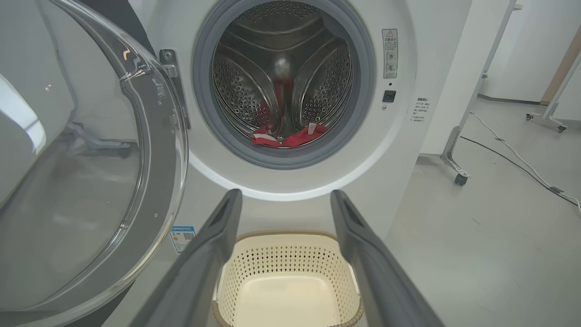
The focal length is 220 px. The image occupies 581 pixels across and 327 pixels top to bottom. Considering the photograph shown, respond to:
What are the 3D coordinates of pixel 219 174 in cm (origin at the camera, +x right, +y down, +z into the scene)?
(-14.8, 3.3, 45.8)

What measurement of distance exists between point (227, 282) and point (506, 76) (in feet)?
10.568

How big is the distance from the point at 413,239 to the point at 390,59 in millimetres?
575

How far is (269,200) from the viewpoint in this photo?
1.577ft

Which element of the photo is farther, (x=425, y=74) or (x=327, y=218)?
(x=327, y=218)

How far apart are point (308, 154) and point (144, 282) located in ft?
1.657

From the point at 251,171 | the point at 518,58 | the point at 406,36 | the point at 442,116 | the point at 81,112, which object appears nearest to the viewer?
the point at 81,112

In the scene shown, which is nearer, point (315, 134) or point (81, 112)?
point (81, 112)

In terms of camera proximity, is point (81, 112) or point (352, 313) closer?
point (81, 112)

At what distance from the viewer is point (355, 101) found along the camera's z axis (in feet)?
1.304

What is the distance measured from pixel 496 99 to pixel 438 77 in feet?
9.353

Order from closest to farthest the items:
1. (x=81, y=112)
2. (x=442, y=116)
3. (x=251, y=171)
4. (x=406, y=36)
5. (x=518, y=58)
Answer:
(x=81, y=112) → (x=406, y=36) → (x=251, y=171) → (x=442, y=116) → (x=518, y=58)

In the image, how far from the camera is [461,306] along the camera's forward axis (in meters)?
0.510

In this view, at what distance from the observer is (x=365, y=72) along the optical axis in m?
0.365

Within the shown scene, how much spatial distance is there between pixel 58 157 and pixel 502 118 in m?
2.597

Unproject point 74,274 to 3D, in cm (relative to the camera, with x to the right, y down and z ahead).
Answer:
(-20.4, 10.9, 19.7)

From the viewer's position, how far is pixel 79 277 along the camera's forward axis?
19.9 cm

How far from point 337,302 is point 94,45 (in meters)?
0.590

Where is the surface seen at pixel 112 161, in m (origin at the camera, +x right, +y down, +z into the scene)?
(-0.205, 0.003, 0.248)

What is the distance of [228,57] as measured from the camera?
0.653 metres

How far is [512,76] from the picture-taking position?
7.264 ft

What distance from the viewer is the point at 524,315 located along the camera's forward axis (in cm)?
48.9

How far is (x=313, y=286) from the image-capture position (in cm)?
53.1
